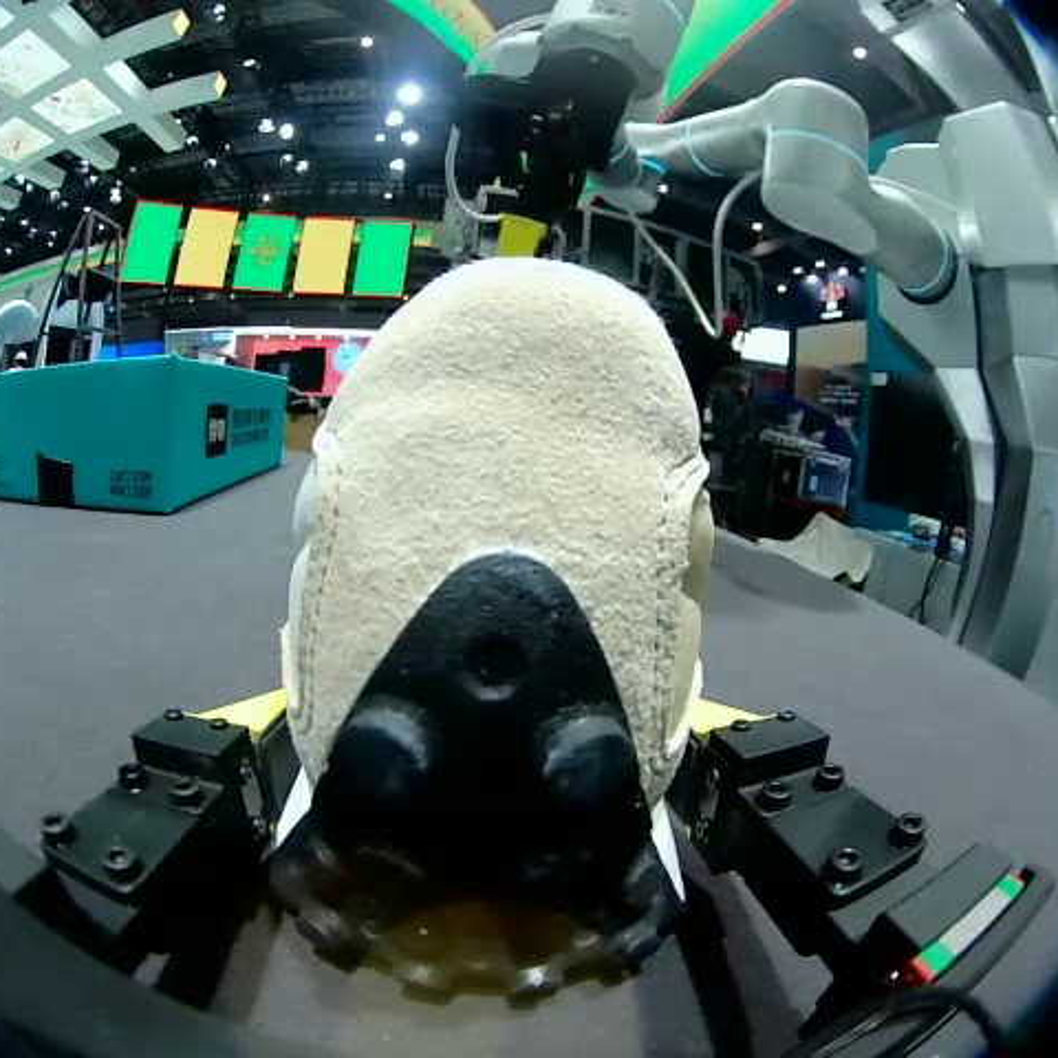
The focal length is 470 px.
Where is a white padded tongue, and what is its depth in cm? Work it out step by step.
Location: (519, 413)
Edge pixels: (314, 510), (688, 539)
Apparent size = sqrt((688 - 314)**2 + (539 - 510)**2) = 375 px
Physical size ~ 5.0 cm
Depth = focal length * physical size / apparent size = 470 * 5.0 / 375 = 6.3 cm
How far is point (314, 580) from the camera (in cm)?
5.9
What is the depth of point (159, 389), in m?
0.306
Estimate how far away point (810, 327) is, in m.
4.194
